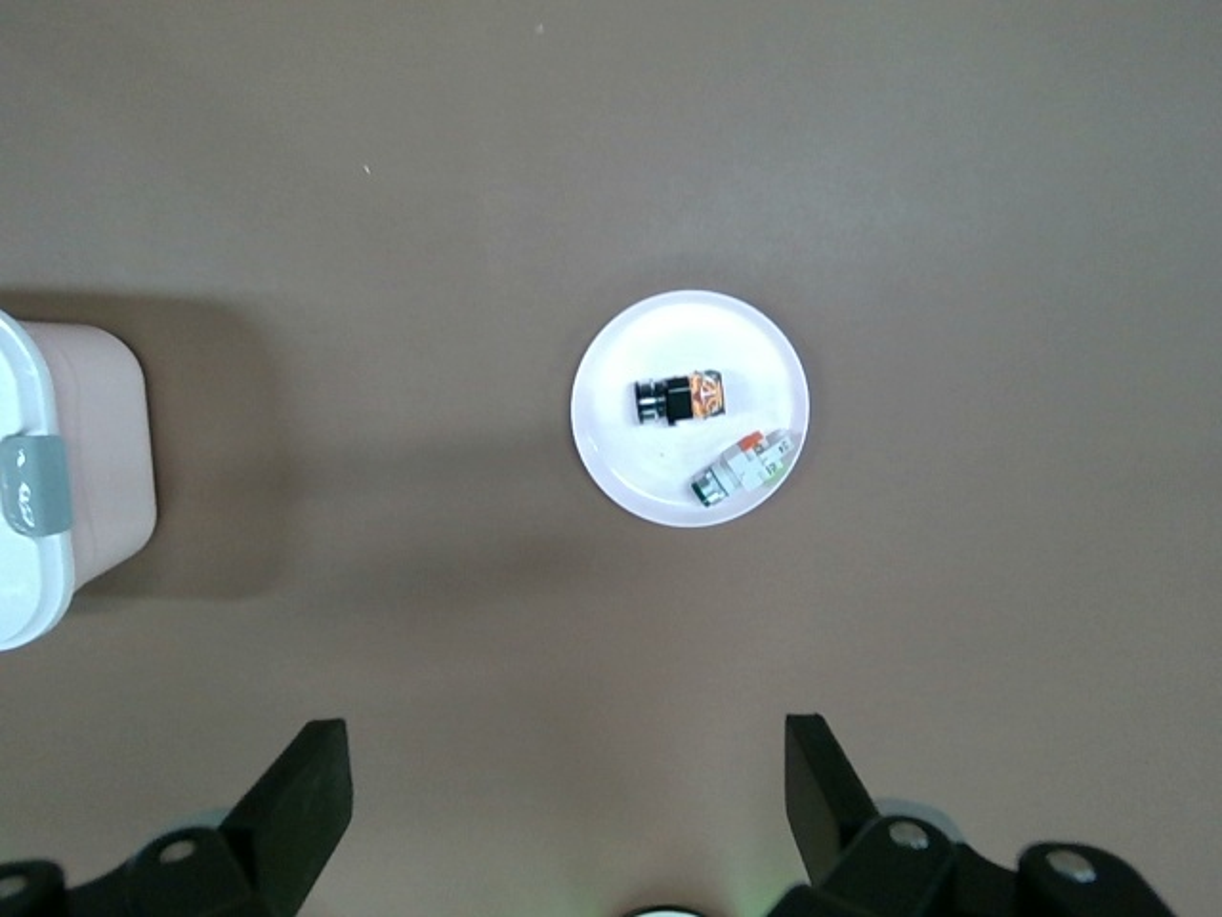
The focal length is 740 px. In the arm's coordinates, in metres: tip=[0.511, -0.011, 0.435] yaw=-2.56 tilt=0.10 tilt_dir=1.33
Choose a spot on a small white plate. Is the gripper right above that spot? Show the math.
Small white plate: pixel (676, 333)
Where the gripper would land: (636, 435)
Gap right in the image ≈ 0.032 m
Gap up in the image ≈ 0.081 m
Image right, in the arm's axes = (cos(yaw), sin(yaw)) = (cos(-2.56), sin(-2.56)) = (-0.836, -0.549)
Image up, in the arm's axes = (-sin(yaw), cos(yaw)) = (0.549, -0.836)
Move = gap right · image right + gap up · image up = 0.032 · (-0.836, -0.549) + 0.081 · (0.549, -0.836) = (0.018, -0.085) m
Goal = tip + move = (0.511, -0.011) + (0.018, -0.085) = (0.529, -0.096) m
Distance to move = √(0.018² + (-0.085)²) = 0.087 m
Lined up (within 0.02 m)? 0.087 ≥ 0.02, so no
